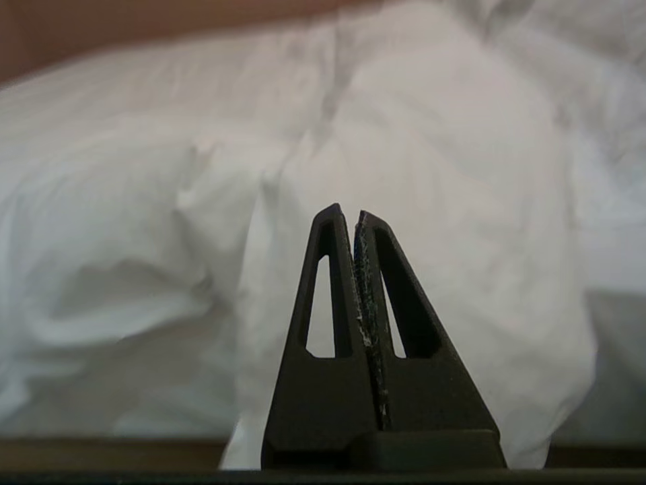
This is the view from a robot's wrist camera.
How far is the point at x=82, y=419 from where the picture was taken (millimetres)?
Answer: 566
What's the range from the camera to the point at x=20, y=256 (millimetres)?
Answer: 432
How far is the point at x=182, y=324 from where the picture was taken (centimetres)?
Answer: 48.0
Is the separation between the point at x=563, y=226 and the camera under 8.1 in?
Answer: No.
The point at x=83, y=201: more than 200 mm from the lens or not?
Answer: Yes.
